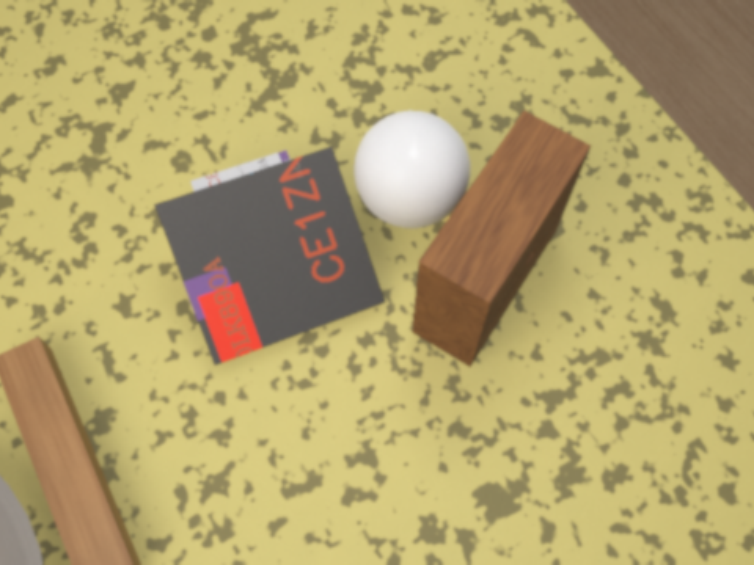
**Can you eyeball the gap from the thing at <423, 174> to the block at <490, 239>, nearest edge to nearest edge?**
0.011 meters.

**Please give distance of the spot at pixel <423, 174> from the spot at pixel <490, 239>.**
0.061 meters.

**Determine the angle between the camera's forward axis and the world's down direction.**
24 degrees.

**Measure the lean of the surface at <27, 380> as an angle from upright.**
90 degrees.

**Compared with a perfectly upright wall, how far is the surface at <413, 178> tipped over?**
51 degrees.

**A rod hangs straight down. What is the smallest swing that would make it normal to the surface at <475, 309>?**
90 degrees.

